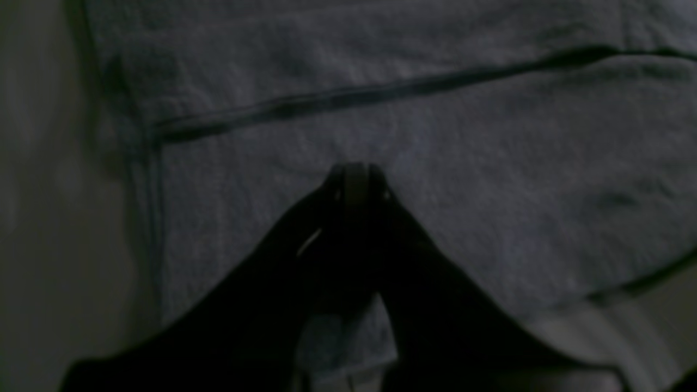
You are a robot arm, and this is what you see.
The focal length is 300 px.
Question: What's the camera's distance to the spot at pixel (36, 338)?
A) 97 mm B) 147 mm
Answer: A

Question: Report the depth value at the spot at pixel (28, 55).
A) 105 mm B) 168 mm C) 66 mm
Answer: A

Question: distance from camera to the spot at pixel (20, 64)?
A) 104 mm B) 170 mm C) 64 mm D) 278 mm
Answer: A

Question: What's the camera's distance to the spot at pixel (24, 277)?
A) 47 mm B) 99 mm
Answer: B

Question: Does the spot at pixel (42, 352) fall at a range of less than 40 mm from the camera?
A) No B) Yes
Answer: A

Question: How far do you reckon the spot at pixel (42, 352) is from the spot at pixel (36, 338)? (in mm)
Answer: 5 mm.

